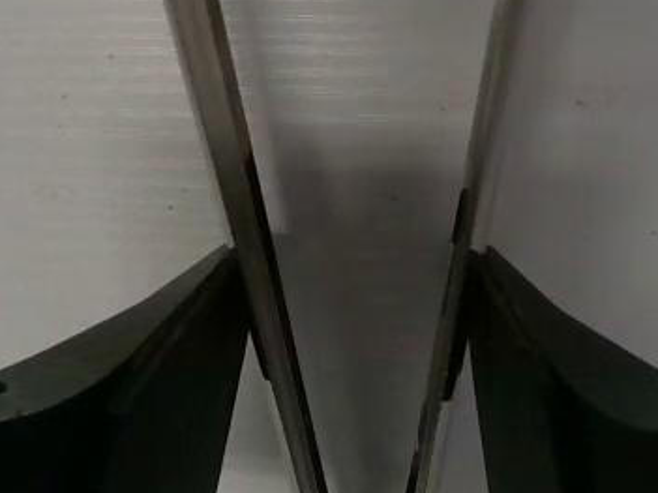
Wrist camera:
> Let me know the depth of the spot at <182, 154>. Roughly is fine.
15 centimeters
> How far is the spot at <272, 177> from me, looking through this camera? Roughly is fine.
15 centimeters
> Looking at this photo, what's the depth of the spot at <15, 42>? Roughly is fine.
14 centimeters
> Give me the range from the camera to the spot at <62, 313>. Roughly is fine.
17 centimeters
> How much distance separates the camera from the spot at <10, 265>? Roughly is fine.
16 centimeters
> i need the depth for the spot at <368, 169>
Roughly is fine.
14 centimeters
> What is the depth value of the spot at <94, 276>? Roughly is fine.
16 centimeters
> How much is the distance from the spot at <368, 169> to the spot at <15, 42>? Roughly is fine.
7 centimeters
